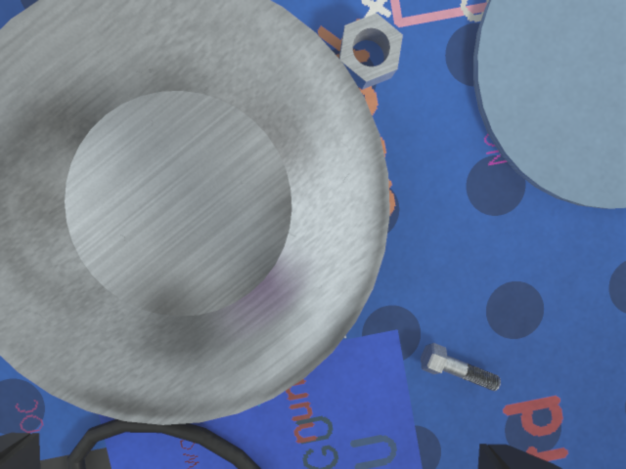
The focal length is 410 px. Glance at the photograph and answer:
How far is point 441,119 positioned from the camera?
0.15 meters

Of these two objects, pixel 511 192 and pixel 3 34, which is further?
pixel 511 192

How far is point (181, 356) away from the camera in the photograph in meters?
0.14

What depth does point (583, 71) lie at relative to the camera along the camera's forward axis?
0.475 ft

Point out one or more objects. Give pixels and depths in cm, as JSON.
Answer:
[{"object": "nut", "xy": [379, 36], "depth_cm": 14.0}, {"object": "coaster", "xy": [557, 94], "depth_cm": 14.5}, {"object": "plate", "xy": [180, 204], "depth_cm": 14.4}, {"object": "bolt", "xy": [456, 366], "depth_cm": 14.8}]

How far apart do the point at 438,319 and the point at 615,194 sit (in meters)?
0.08

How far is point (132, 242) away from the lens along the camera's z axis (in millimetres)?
145

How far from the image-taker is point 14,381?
15.2 centimetres

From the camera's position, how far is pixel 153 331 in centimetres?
14.4

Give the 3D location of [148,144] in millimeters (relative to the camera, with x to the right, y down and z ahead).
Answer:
(-57, -31, 143)

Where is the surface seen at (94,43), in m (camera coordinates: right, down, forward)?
(-0.069, -0.060, 0.131)

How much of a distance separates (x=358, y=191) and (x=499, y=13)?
0.262 ft

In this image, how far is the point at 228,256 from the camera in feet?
0.48

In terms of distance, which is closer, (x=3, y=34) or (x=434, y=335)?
(x=3, y=34)

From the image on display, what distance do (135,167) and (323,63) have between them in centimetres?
7.2

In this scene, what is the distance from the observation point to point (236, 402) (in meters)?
0.13

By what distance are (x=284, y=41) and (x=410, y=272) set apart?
0.293 feet
